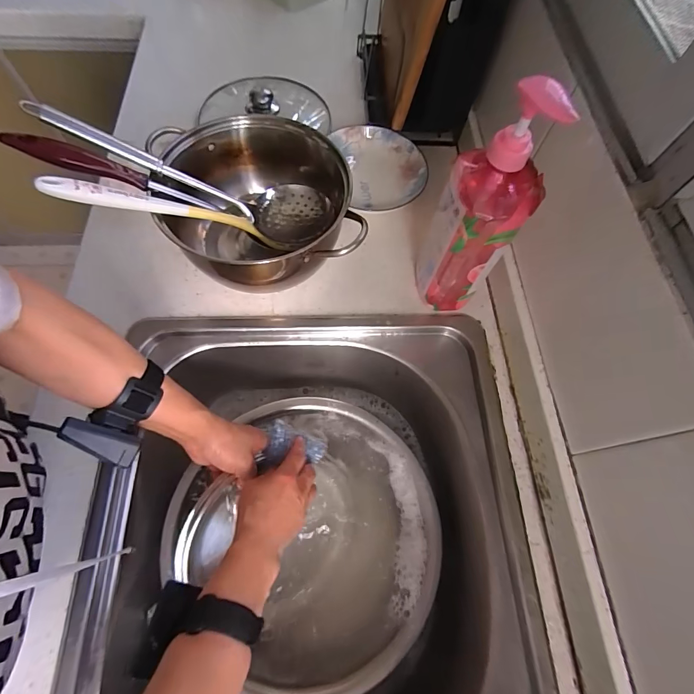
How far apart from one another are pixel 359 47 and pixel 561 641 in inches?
36.37

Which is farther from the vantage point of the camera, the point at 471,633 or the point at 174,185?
the point at 174,185

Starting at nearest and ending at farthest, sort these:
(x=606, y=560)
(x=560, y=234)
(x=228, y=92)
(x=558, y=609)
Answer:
(x=606, y=560) < (x=558, y=609) < (x=560, y=234) < (x=228, y=92)

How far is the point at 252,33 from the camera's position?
0.812 meters

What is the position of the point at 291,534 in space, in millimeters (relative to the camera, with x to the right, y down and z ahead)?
(-59, 200, 396)

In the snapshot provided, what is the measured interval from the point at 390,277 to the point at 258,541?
0.366 m

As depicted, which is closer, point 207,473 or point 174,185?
point 174,185

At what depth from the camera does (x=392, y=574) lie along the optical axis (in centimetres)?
48.1

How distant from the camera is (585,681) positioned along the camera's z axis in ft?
1.130

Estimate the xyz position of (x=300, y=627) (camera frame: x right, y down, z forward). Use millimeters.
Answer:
(-58, 348, 460)

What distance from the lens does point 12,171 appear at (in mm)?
1145

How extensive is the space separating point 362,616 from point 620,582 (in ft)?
0.959

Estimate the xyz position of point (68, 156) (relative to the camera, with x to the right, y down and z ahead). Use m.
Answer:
(-0.282, -0.193, 0.375)

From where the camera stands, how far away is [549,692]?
349 mm

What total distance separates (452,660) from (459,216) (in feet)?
1.548

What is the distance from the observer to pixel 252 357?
1.720 feet

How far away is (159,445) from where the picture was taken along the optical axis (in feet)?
1.636

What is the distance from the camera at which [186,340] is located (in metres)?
0.476

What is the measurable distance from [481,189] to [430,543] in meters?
0.428

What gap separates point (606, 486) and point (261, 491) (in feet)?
1.117

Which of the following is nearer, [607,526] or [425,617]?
[607,526]

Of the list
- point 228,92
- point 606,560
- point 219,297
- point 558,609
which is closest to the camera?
point 606,560

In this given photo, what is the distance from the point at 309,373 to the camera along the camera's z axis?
23.34 inches
